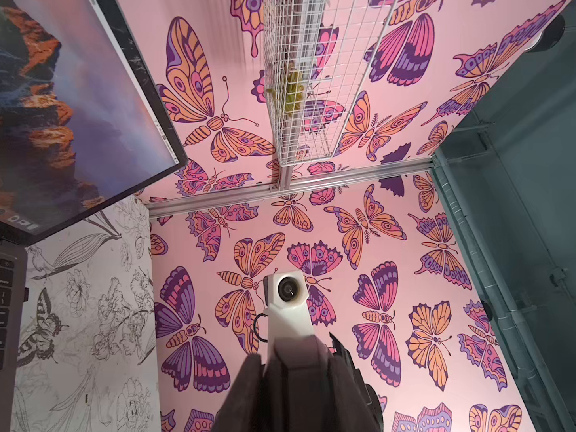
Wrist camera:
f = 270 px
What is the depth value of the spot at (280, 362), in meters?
0.083 m
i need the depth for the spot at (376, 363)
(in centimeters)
70.5 cm
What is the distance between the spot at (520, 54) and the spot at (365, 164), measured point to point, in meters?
0.424 m
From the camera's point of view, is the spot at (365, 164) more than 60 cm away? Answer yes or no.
yes
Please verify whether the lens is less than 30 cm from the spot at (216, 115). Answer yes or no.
no
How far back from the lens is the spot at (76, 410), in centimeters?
36.0 cm
